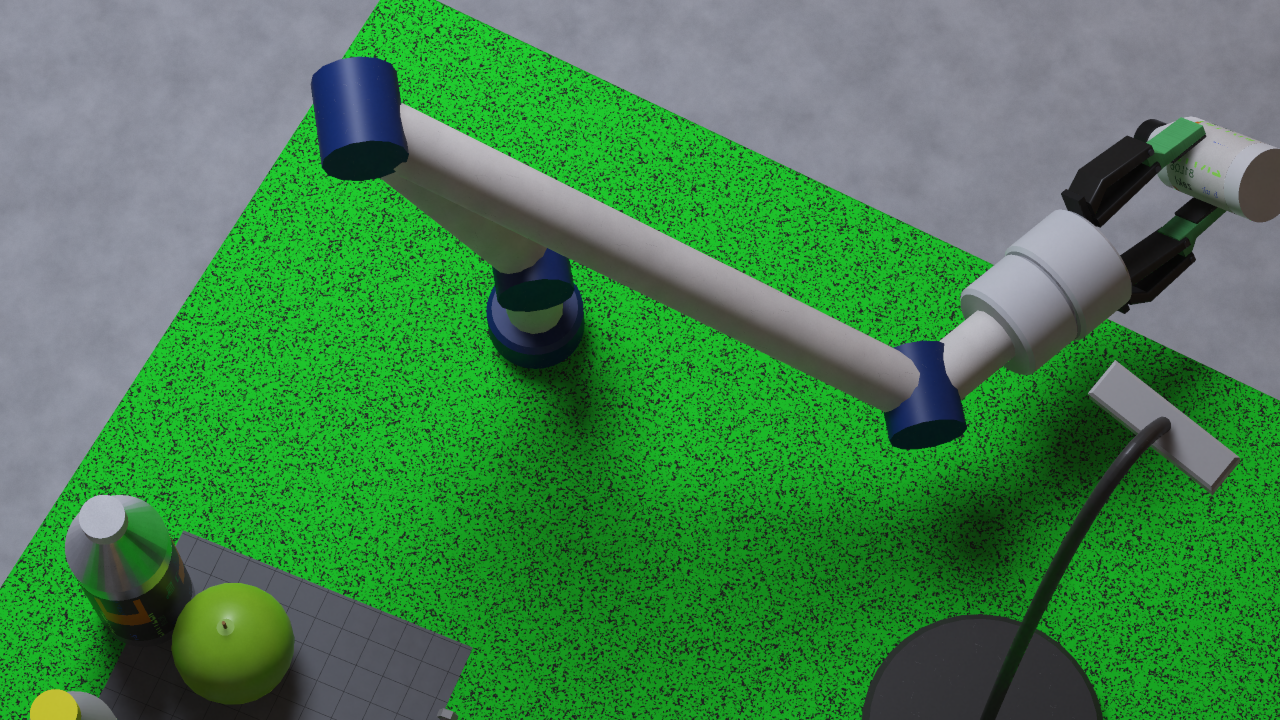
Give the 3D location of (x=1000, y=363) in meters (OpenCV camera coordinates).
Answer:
(0.247, 0.002, 1.999)

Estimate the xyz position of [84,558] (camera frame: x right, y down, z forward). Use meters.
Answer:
(-0.367, 0.131, 1.926)

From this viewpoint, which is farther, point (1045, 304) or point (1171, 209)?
point (1171, 209)

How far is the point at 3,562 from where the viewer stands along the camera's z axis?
116.36 inches

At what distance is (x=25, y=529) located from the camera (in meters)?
2.97

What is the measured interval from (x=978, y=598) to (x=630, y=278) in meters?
0.38

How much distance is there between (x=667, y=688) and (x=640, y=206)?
1.223 feet

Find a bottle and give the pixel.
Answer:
[128,568]

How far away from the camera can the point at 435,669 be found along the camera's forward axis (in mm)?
2045

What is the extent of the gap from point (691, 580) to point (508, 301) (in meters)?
0.24

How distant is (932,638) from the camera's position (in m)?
2.03

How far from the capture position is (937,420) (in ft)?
6.43

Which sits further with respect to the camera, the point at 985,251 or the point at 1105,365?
the point at 985,251

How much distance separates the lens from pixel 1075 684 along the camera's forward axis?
202.1 centimetres

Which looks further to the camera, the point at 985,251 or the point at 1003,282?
the point at 985,251

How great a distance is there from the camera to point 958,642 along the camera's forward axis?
2.03 metres

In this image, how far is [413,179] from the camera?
1.81 m

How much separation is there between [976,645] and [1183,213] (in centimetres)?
34.2
